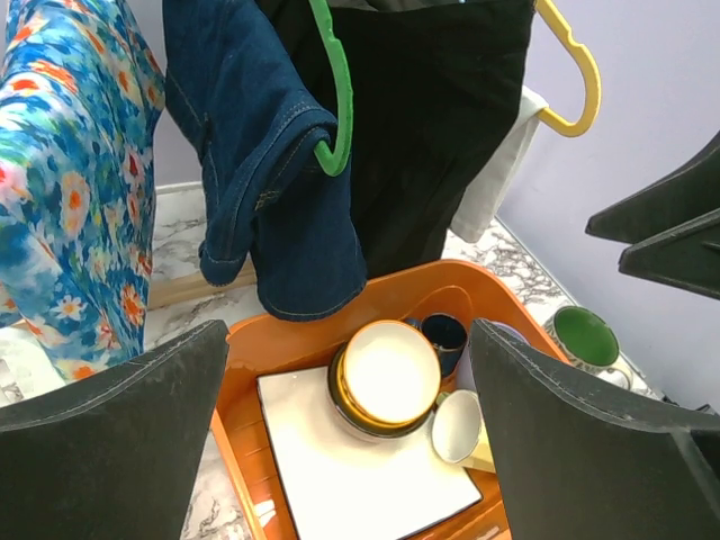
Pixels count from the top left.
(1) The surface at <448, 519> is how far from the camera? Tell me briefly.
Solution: Its depth is about 485 millimeters.
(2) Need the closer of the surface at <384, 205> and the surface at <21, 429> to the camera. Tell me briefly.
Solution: The surface at <21, 429> is in front.
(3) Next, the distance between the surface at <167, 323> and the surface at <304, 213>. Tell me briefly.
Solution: Looks like 350 millimeters.
